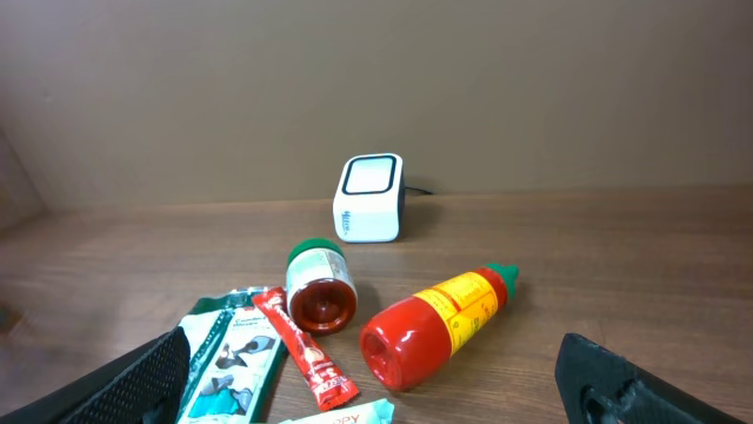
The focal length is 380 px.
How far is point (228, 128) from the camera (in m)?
0.68
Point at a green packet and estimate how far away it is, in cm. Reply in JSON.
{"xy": [231, 335], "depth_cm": 36.7}
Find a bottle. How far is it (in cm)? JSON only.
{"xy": [414, 335], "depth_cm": 27.6}
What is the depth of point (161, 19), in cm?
61.1
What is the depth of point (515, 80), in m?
0.52
